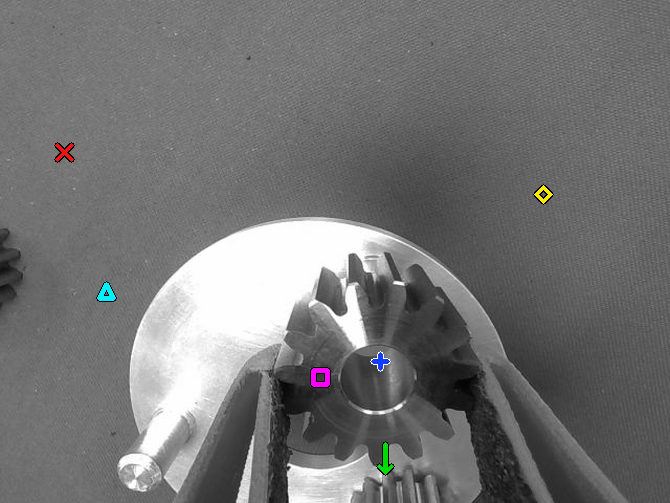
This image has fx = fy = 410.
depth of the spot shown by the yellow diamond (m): 0.130
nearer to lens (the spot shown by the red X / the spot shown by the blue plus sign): spot shown by the blue plus sign
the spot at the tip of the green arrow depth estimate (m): 0.149
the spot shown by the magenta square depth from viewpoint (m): 0.082
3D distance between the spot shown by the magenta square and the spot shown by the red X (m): 0.119
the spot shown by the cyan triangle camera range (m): 0.145
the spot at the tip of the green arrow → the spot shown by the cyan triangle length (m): 0.122
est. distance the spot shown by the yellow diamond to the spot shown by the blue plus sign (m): 0.087
